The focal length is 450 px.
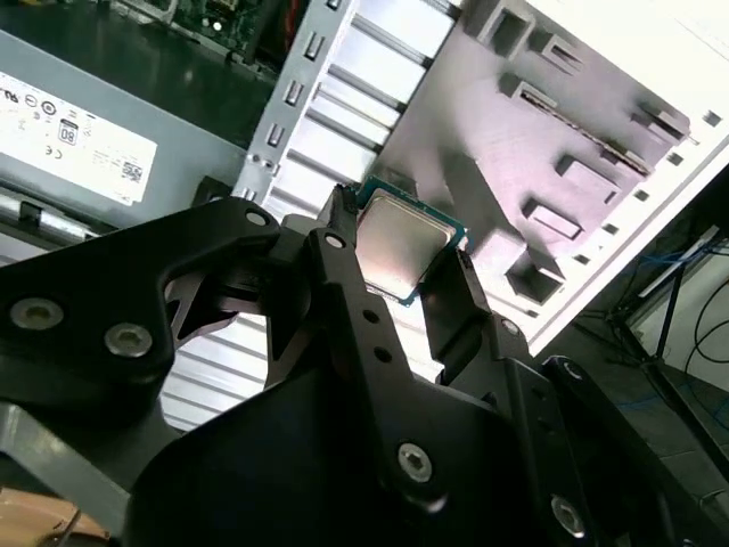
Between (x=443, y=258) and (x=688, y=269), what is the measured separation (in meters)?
1.479

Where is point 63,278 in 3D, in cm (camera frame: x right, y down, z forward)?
(-4.7, 0.1, 6.9)

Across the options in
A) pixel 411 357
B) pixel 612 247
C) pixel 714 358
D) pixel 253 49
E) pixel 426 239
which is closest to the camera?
pixel 426 239

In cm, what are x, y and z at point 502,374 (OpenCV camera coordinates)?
(3.1, 2.3, 9.9)

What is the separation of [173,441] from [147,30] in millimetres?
332

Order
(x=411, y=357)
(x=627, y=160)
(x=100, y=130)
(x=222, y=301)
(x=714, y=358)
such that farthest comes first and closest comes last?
(x=714, y=358) > (x=411, y=357) > (x=627, y=160) > (x=100, y=130) > (x=222, y=301)

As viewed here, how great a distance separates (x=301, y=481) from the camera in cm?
6.1

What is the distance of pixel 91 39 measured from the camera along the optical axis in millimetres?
246

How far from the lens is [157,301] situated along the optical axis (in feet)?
0.240

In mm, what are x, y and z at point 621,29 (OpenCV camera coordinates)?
(194, -182, 336)

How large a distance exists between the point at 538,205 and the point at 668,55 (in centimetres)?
14.7

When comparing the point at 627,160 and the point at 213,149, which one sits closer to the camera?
the point at 213,149

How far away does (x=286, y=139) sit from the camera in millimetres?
215

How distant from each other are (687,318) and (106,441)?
172.3 cm

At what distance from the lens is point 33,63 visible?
0.211 meters

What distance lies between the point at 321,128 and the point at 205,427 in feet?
1.153

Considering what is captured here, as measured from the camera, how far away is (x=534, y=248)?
0.441 m

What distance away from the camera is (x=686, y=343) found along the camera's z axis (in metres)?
1.472

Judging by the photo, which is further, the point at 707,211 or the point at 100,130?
the point at 707,211

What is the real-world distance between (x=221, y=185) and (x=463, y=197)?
0.192m

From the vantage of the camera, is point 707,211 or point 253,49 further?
point 707,211

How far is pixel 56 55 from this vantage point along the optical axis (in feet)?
0.691

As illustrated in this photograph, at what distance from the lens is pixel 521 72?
0.352m
